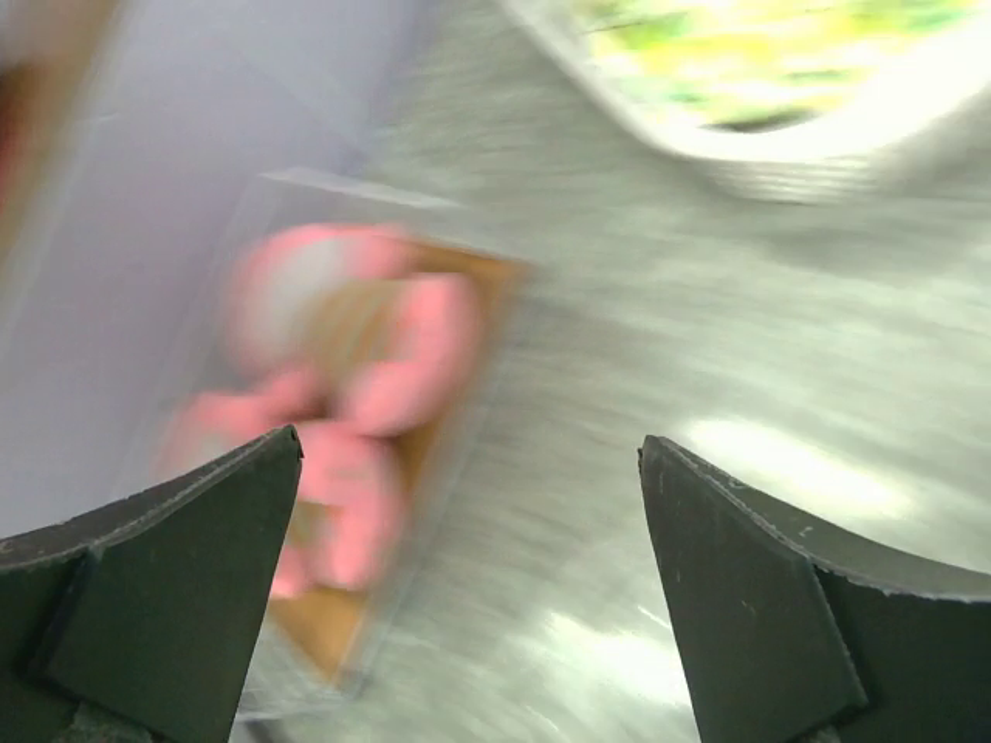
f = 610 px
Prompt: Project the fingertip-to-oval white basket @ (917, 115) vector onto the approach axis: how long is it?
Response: 4.4 in ahead.

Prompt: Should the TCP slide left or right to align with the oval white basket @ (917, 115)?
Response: Looks like right.

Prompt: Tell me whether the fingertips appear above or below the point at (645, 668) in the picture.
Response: In the picture, the fingertips are above the point at (645, 668).

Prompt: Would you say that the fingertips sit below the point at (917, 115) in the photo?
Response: Yes.

